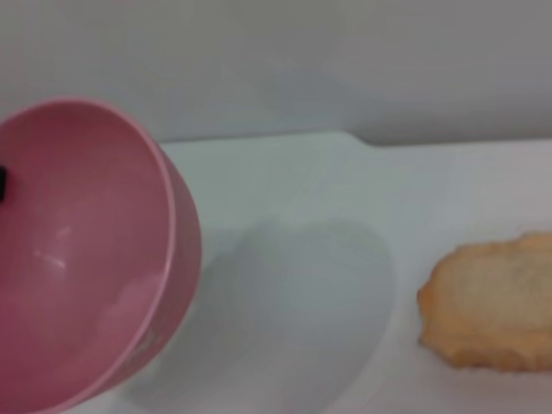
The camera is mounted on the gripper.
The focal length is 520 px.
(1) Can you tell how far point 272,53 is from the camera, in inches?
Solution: 17.3 in
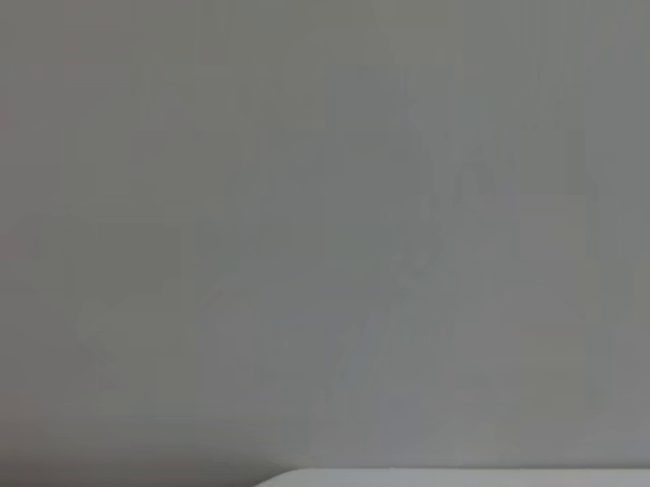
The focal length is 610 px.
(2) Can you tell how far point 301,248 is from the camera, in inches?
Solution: 10.7 in
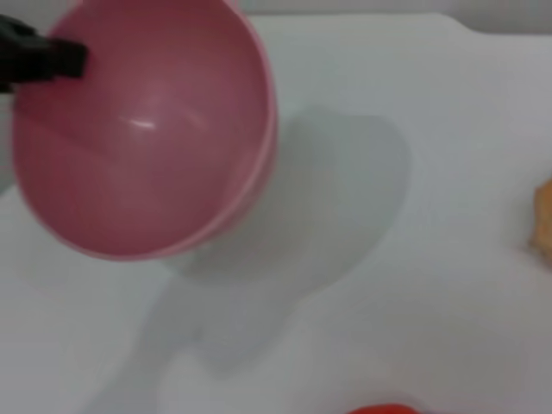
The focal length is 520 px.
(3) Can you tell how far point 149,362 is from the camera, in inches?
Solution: 12.9 in
